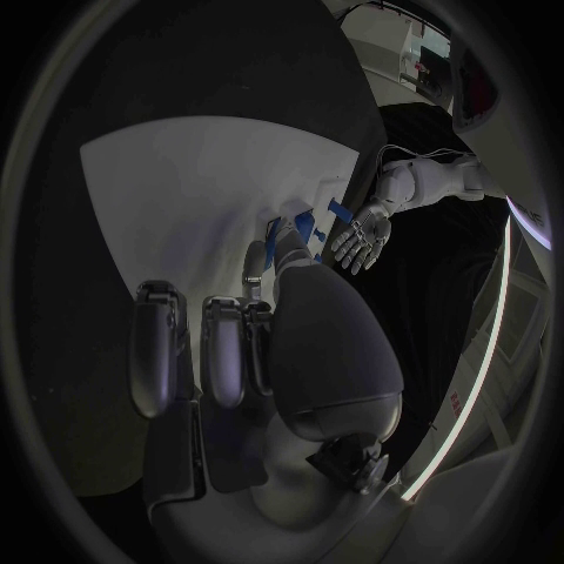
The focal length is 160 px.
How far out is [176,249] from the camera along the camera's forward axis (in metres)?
0.099

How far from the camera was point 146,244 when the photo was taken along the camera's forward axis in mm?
78

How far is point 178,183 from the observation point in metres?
0.077

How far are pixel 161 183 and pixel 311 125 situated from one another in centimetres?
15.5

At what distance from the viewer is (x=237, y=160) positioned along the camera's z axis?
10.1 centimetres

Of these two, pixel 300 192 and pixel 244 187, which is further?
pixel 300 192

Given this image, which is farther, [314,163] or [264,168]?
[314,163]

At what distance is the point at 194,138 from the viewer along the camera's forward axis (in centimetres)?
6.9

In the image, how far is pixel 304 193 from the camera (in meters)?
0.196

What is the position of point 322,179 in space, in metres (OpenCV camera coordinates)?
(0.067, -0.124, 0.214)

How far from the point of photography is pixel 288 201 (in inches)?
6.95

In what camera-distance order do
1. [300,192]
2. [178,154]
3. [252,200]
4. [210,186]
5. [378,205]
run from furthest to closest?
[378,205] → [300,192] → [252,200] → [210,186] → [178,154]

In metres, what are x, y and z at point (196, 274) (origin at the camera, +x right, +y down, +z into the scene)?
(-0.070, -0.005, 0.125)

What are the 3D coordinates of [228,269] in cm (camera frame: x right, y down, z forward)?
(-5.0, -1.0, 15.6)

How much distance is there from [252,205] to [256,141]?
0.149 feet

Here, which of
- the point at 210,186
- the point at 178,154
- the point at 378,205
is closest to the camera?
the point at 178,154

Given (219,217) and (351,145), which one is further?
(351,145)

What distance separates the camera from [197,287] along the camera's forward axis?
0.133m

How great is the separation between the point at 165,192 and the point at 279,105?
0.102m

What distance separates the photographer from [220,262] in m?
0.142

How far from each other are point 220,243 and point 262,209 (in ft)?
0.166

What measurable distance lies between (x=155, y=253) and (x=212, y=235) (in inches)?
1.81
